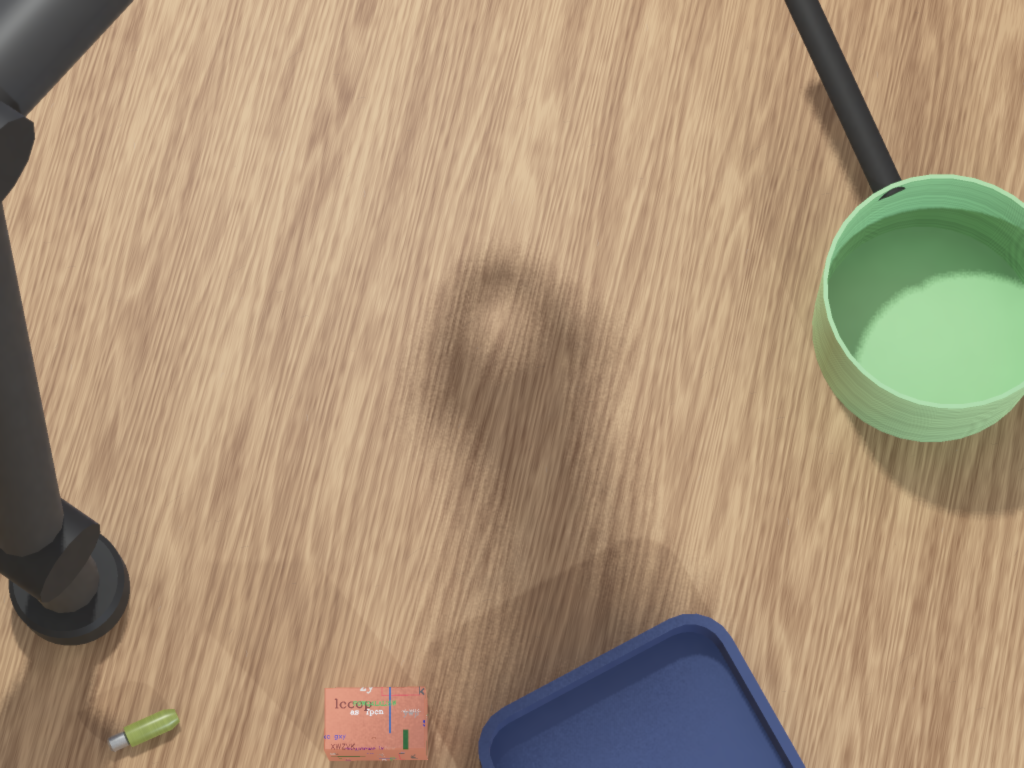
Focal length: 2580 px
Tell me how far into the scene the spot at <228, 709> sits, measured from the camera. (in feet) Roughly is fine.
6 ft.
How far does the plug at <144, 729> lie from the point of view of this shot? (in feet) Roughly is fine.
6 ft.
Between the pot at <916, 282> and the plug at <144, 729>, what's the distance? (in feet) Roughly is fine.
2 ft.
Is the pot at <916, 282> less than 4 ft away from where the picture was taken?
No.
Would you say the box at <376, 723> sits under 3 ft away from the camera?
No.
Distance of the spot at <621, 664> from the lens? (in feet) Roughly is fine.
6 ft.
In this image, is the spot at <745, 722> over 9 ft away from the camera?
No.
